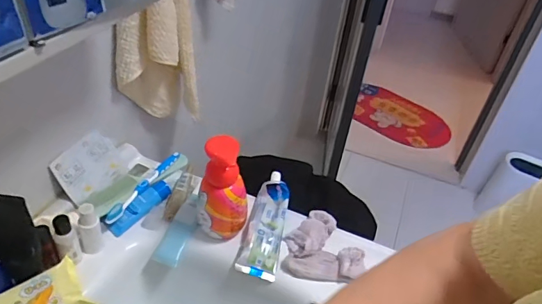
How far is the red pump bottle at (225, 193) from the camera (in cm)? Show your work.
Edge pixels: (222, 134), (222, 240)
Real span ≈ 14.7 cm
Apparent span = 240 - 134 = 106 px
Focal length ≈ 420 px
Distance = focal length * real span / apparent span = 420 * 14.7 / 106 = 58.2 cm
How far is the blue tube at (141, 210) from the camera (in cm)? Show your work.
Edge pixels: (110, 231), (168, 184)
Real span ≈ 11.4 cm
Apparent span = sqrt((168 - 110)^2 + (231 - 184)^2) = 75 px
Distance = focal length * real span / apparent span = 420 * 11.4 / 75 = 63.8 cm
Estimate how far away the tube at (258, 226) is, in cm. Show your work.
Edge pixels: (280, 173), (249, 275)
Real span ≈ 16.4 cm
Apparent span = sqrt((280 - 249)^2 + (275 - 173)^2) = 107 px
Distance = focal length * real span / apparent span = 420 * 16.4 / 107 = 64.4 cm
